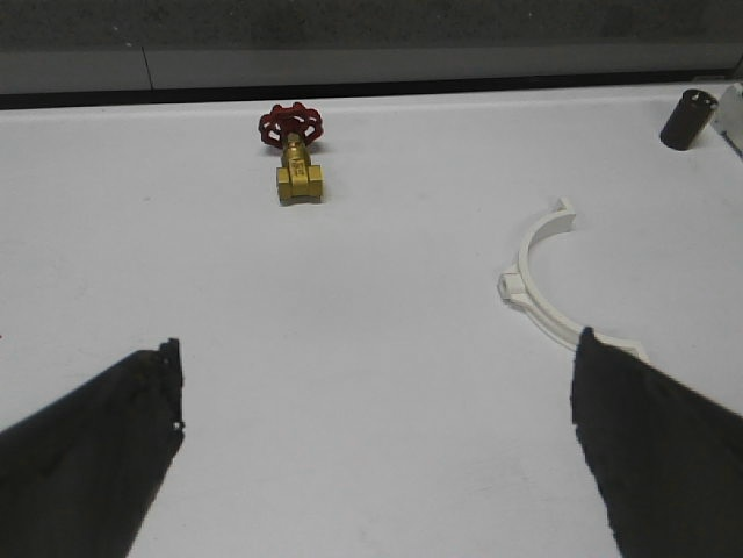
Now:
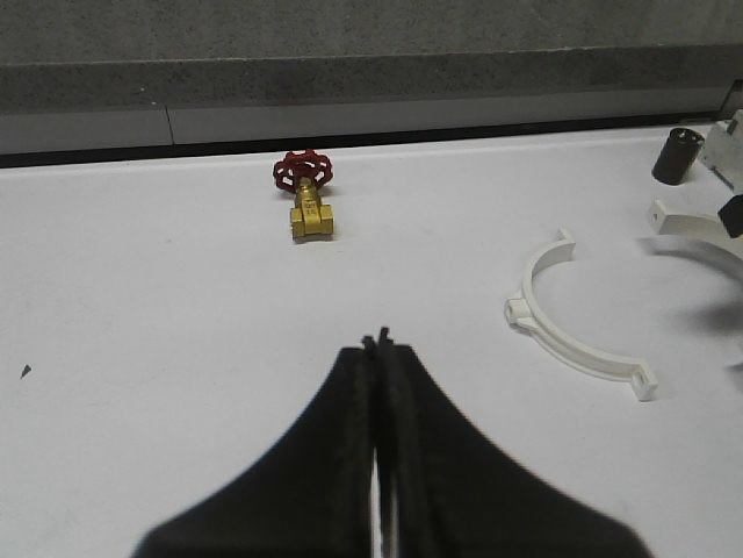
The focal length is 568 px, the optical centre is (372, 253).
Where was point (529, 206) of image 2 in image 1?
[530, 170]
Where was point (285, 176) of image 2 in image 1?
[271, 130]
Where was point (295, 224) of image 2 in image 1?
[281, 186]
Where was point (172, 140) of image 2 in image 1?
[151, 84]
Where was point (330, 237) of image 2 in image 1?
[318, 200]
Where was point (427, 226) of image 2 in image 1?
[422, 189]
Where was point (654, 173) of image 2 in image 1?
[661, 137]
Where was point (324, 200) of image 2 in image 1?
[313, 159]
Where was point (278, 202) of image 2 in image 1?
[264, 158]
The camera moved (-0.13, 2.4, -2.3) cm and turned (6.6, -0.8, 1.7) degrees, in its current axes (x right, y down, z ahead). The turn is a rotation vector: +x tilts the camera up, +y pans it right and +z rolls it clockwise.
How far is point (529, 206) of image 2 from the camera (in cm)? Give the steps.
Same point in image 1: (530, 170)
Lens distortion: small
Corrected for the turn = (530, 170) rotated by (-6.6, 0.8, -1.7) degrees = (535, 231)
Disparity in y = 231 - 206 = 25 px
Pixels from centre = 231 - 253 = -22 px
Depth = (focal length · move down - pixels from centre · move ahead) / disparity = (568 · 2.4 - (-22) · (-2.3)) / 25 = (1363.2 - 50.6) / 25 = 1312.6 / 25 = 52.5 cm
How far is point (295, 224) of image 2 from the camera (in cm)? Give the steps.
Same point in image 1: (281, 186)
Lens distortion: small
Corrected for the turn = (281, 186) rotated by (-6.6, 0.8, -1.7) degrees = (289, 254)
Disparity in y = 254 - 224 = 30 px
Pixels from centre = 254 - 253 = 1 px
Depth = (focal length · move down - pixels from centre · move ahead) / disparity = (568 · 2.4 - 1 · (-2.3)) / 30 = (1363.2 - (-2.3)) / 30 = 1365.5 / 30 = 45.5 cm
